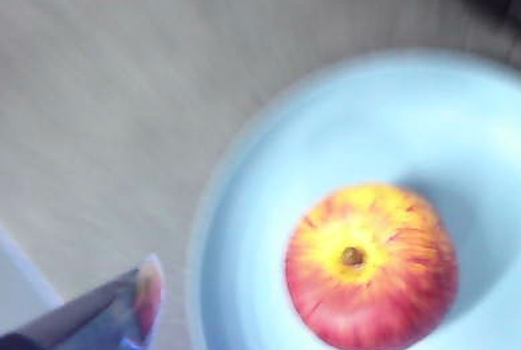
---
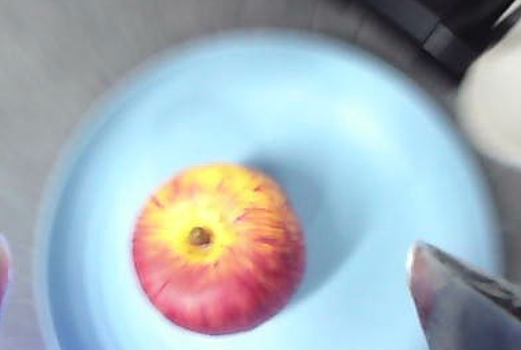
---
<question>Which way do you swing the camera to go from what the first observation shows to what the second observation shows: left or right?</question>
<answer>right</answer>
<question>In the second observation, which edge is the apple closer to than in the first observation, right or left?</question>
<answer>left</answer>
